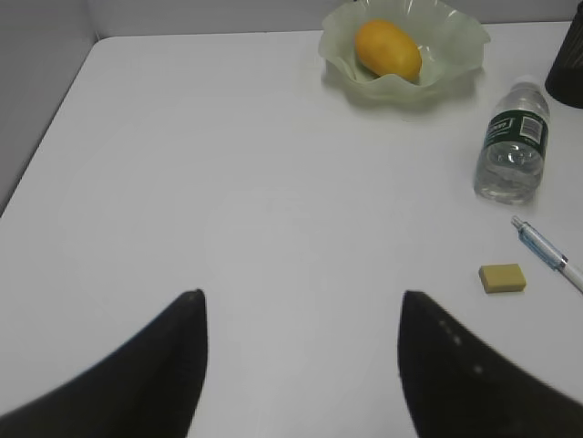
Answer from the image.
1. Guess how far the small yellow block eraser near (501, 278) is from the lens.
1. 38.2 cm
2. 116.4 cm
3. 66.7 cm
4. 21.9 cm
1
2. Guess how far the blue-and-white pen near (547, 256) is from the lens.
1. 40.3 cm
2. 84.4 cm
1
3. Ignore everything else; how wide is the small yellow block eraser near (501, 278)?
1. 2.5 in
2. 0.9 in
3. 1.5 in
2
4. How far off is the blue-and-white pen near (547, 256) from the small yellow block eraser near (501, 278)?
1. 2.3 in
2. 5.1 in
1
